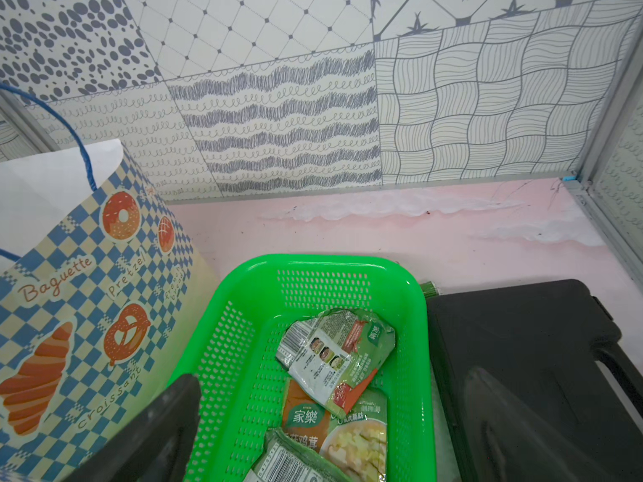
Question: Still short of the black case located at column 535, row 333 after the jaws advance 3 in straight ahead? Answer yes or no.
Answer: yes

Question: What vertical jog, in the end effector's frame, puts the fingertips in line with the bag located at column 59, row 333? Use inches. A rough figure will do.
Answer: The up/down move of the end effector in its own frame that lines it up with the bag located at column 59, row 333 is 3 in down.

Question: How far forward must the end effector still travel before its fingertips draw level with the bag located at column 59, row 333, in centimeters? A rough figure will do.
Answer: The bag located at column 59, row 333: 10 cm.

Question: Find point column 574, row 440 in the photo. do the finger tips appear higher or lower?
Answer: In the photo, the finger tips appear higher than point column 574, row 440.

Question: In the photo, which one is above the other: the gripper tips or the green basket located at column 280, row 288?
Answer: The green basket located at column 280, row 288 appears above the gripper tips in the photo.

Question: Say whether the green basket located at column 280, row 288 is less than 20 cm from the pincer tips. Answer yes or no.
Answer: no

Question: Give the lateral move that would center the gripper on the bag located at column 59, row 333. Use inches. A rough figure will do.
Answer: For the bag located at column 59, row 333: 8 in to the left.

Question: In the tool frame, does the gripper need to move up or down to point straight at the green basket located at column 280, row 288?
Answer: For pointing at the green basket located at column 280, row 288, the required vertical shift in the gripper's own frame is down.

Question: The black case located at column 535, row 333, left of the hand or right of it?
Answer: Right, I think.

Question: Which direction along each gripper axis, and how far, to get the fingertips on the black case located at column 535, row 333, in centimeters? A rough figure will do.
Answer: The hand-frame displacement from the fingertips to the black case located at column 535, row 333 is 22 cm to the right, 14 cm down and 16 cm forward.

